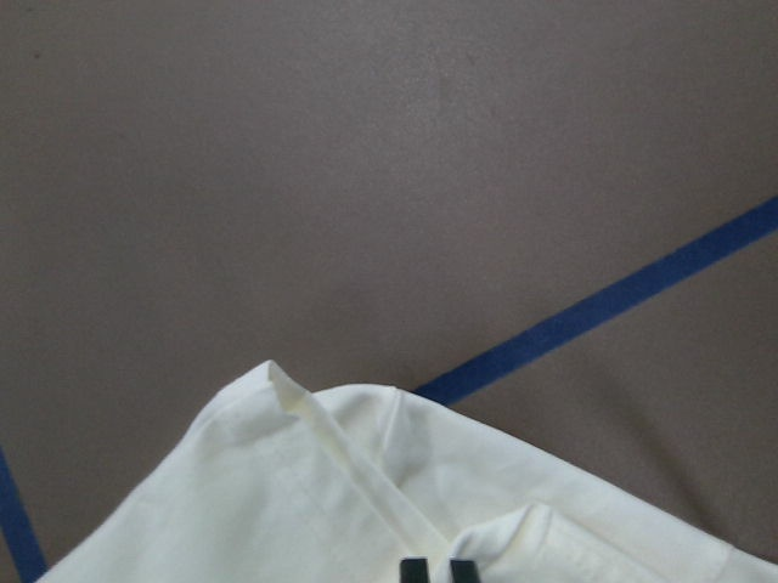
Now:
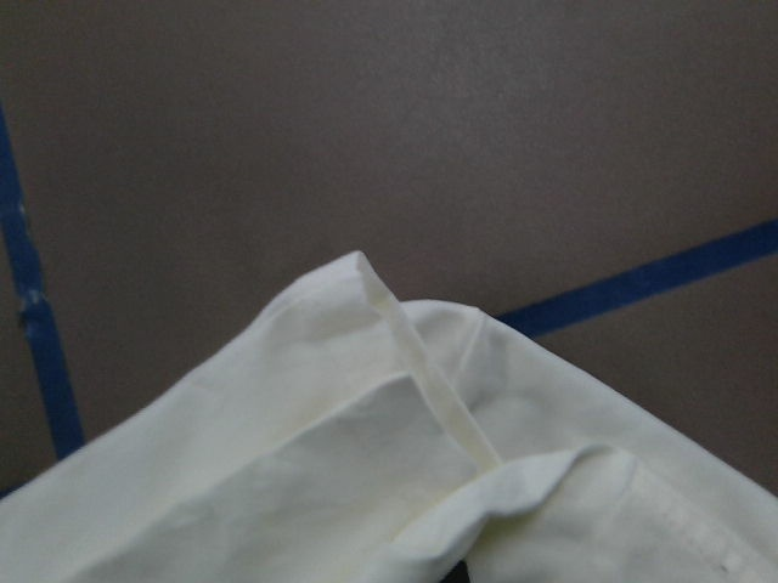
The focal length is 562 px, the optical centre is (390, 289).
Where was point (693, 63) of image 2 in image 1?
[565, 119]
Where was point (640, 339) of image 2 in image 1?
[548, 390]
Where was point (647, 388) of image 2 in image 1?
[561, 435]
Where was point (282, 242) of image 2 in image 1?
[206, 346]
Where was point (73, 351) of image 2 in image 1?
[25, 479]
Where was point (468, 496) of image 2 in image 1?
hidden
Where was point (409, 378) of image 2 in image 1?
[333, 467]
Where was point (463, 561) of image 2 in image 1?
out of view
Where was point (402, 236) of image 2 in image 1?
[318, 323]
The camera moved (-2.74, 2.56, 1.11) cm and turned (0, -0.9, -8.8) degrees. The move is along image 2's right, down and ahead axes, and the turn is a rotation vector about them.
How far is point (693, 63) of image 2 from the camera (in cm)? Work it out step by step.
Same point in image 1: (565, 119)
Lens distortion: small
Corrected for the turn = (565, 119) rotated by (0, 0.9, 8.8) degrees = (599, 148)
Shift in x = 599 − 693 = -94 px
Pixels from centre = 599 − 390 = 209 px
Depth = (focal length × move right − pixels from centre × move ahead) / shift = (562 × (-2.74) − 209 × 1.11) / (-94) = (-1539.88 − 231.99) / (-94) = -1771.87 / (-94) = 18.8 cm
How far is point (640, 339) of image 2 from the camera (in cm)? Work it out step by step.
Same point in image 1: (548, 390)
Lens distortion: small
Corrected for the turn = (548, 390) rotated by (0, 0.9, 8.8) degrees = (540, 414)
Shift in x = 540 − 640 = -100 px
Pixels from centre = 540 − 390 = 150 px
Depth = (focal length × move right − pixels from centre × move ahead) / shift = (562 × (-2.74) − 150 × 1.11) / (-100) = (-1539.88 − 166.5) / (-100) = -1706.38 / (-100) = 17.1 cm
